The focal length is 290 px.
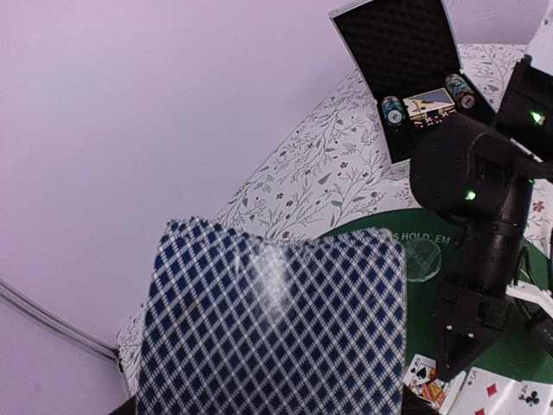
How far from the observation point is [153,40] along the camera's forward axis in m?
0.499

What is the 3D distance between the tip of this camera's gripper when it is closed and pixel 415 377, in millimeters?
249

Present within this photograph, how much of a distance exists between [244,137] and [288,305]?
0.639 metres

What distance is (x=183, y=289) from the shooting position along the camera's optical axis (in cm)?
6.5

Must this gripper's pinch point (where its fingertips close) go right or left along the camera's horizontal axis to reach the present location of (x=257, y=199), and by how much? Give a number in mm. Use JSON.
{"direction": "left", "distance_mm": 37}

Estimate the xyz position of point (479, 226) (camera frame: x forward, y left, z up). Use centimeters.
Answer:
(19.8, -16.6, -1.9)

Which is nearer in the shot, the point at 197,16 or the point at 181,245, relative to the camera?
the point at 181,245

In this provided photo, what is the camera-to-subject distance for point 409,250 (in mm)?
350

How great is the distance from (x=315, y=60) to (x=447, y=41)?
1.242ft

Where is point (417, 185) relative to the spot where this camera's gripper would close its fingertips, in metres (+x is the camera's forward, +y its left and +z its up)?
(0.099, -0.102, 0.065)

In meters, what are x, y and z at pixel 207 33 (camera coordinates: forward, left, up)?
(0.556, 0.144, 0.370)

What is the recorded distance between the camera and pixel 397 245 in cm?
6.8

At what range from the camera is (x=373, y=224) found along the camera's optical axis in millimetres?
417

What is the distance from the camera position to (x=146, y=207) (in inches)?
23.00

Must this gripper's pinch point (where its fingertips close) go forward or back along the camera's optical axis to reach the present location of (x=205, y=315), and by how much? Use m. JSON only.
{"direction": "back", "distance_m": 0.030}

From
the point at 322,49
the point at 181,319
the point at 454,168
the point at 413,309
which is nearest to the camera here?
the point at 181,319

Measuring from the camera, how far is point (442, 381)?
8.08 inches

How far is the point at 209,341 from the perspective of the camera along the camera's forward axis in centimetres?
6.1

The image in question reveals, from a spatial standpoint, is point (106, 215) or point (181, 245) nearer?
point (181, 245)

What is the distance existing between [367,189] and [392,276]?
0.425 metres

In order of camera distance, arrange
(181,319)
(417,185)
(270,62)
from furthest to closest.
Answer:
(270,62) > (417,185) > (181,319)

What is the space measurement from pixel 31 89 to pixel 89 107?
0.420ft

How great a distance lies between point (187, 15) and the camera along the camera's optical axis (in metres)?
0.520

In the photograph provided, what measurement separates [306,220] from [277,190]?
0.415ft

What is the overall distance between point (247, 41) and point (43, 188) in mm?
542

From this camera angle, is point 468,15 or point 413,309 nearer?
point 413,309

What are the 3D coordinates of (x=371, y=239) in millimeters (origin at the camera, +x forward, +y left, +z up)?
(70, -24, -9)
